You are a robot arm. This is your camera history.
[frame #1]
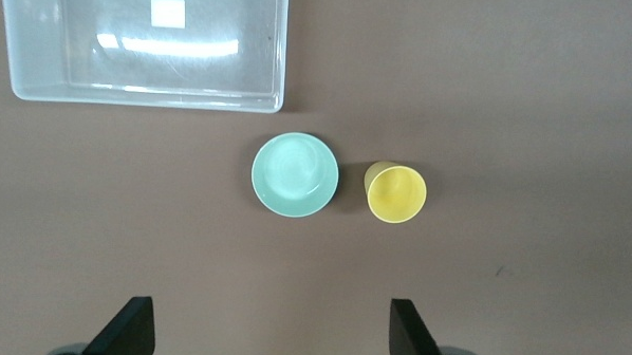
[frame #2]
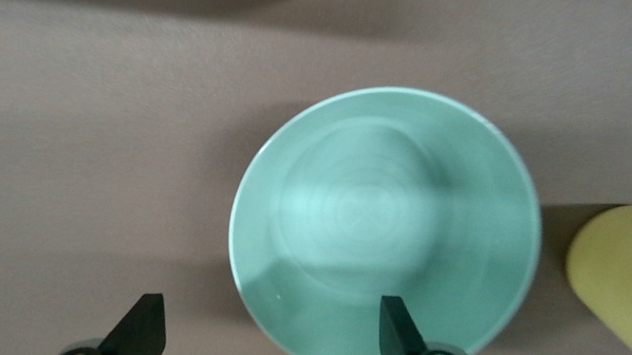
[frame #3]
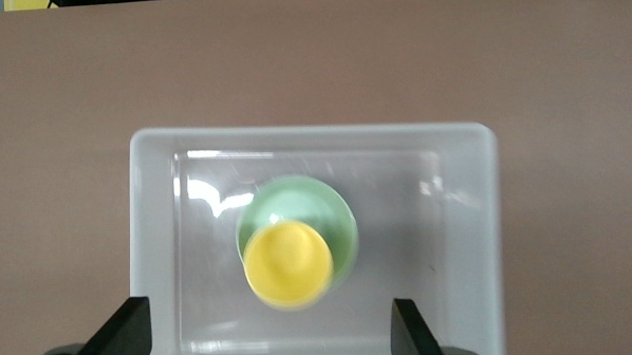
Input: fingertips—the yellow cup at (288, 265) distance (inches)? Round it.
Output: 8 inches.
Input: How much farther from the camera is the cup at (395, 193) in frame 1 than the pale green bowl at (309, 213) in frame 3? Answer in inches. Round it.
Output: 6 inches.
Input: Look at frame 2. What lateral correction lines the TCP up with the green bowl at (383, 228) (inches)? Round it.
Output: Right by 2 inches.
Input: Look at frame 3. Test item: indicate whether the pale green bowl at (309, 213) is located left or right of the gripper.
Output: Right.
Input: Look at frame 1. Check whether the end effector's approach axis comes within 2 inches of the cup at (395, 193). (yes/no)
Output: No.
